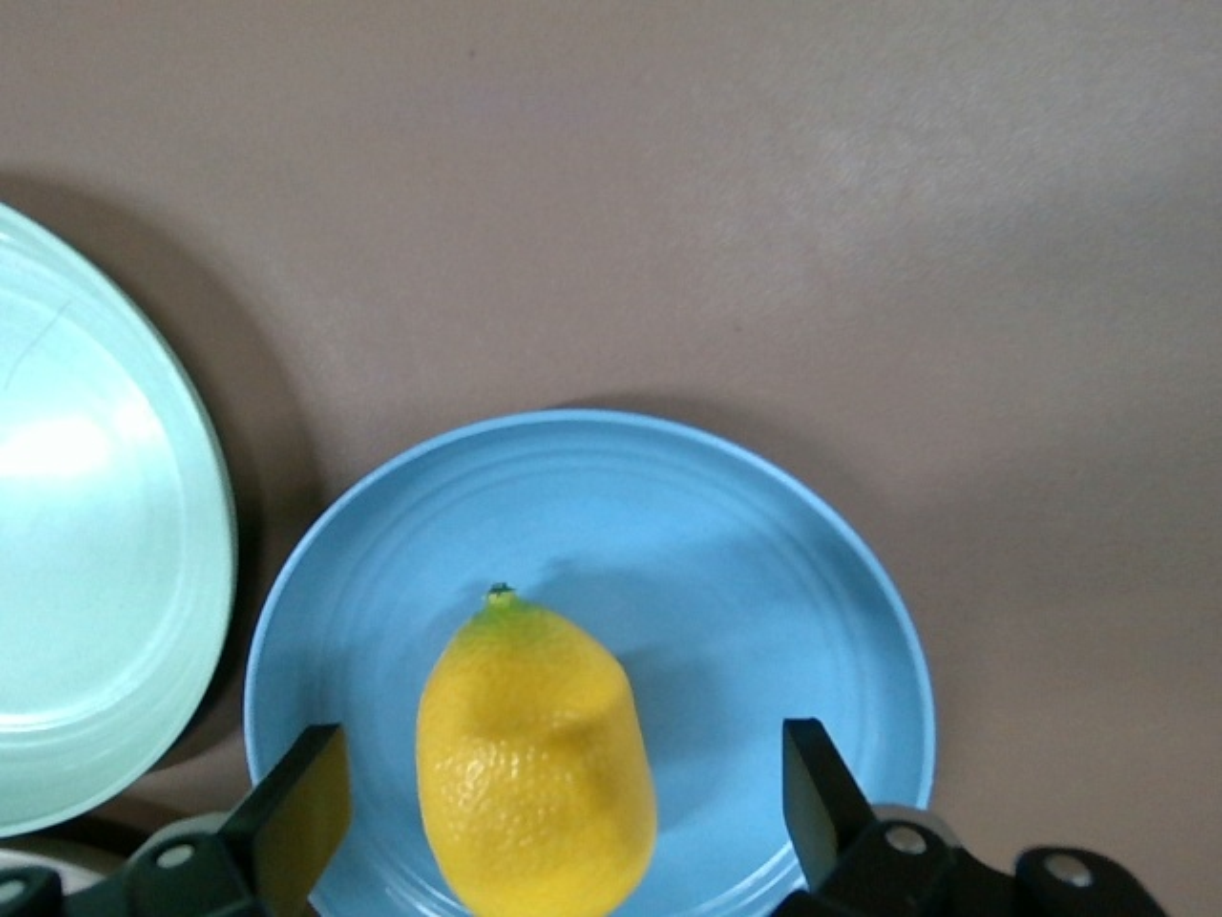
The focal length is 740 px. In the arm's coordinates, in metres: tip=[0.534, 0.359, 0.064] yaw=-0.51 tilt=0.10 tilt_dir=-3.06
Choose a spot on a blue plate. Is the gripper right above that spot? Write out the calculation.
Blue plate: at (745, 610)
Where the gripper would land: (579, 682)
Error right in the image: about 0.045 m
Error up in the image: about 0.006 m
Image right, in the arm's axes = (cos(yaw), sin(yaw)) = (cos(-0.51), sin(-0.51)) = (0.873, -0.488)
Image up, in the arm's axes = (-sin(yaw), cos(yaw)) = (0.488, 0.873)
Move = error right * image right + error up * image up = 0.045 * (0.873, -0.488) + 0.006 * (0.488, 0.873) = (0.042, -0.017) m
Goal = tip + move = (0.534, 0.359) + (0.042, -0.017) = (0.576, 0.342) m
Length of the move = sqrt(0.042^2 + (-0.017)^2) = 0.045 m
Lined up (within 0.02 m)? 0.045 >= 0.02, so no
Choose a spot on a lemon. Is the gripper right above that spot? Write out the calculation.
Lemon: at (531, 768)
Where the gripper would land: (579, 682)
Error right in the image: about -0.009 m
Error up in the image: about -0.014 m
Image right, in the arm's axes = (cos(yaw), sin(yaw)) = (cos(-0.51), sin(-0.51)) = (0.873, -0.488)
Image up, in the arm's axes = (-sin(yaw), cos(yaw)) = (0.488, 0.873)
Move = error right * image right + error up * image up = -0.009 * (0.873, -0.488) + (-0.014) * (0.488, 0.873) = (-0.015, -0.008) m
Goal = tip + move = (0.534, 0.359) + (-0.015, -0.008) = (0.519, 0.351) m
Length of the move = sqrt((-0.015)^2 + (-0.008)^2) = 0.017 m
Lined up (within 0.02 m)? 0.017 < 0.02, so yes
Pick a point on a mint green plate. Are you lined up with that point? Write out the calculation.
Mint green plate: at (117, 501)
Where the gripper would land: (579, 682)
Error right in the image: about -0.146 m
Error up in the image: about 0.038 m
Image right, in the arm's axes = (cos(yaw), sin(yaw)) = (cos(-0.51), sin(-0.51)) = (0.873, -0.488)
Image up, in the arm's axes = (-sin(yaw), cos(yaw)) = (0.488, 0.873)
Move = error right * image right + error up * image up = -0.146 * (0.873, -0.488) + 0.038 * (0.488, 0.873) = (-0.109, 0.104) m
Goal = tip + move = (0.534, 0.359) + (-0.109, 0.104) = (0.425, 0.463) m
Length of the move = sqrt((-0.109)^2 + 0.104^2) = 0.151 m
Lined up (within 0.02 m)? 0.151 >= 0.02, so no
